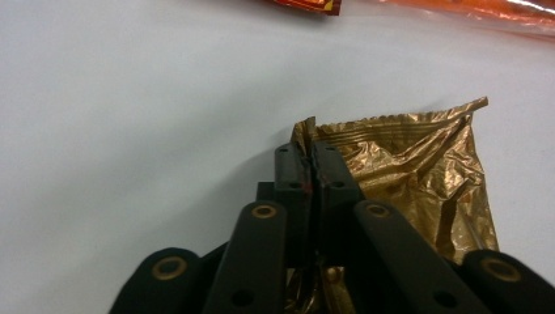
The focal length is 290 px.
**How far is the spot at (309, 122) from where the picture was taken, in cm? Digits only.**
10.4

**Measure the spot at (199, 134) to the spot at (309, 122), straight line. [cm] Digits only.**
4.5

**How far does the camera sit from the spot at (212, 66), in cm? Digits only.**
12.3

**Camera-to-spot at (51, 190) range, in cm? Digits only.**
10.9

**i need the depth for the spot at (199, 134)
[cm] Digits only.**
11.5

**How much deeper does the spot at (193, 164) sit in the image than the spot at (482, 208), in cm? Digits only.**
2.2

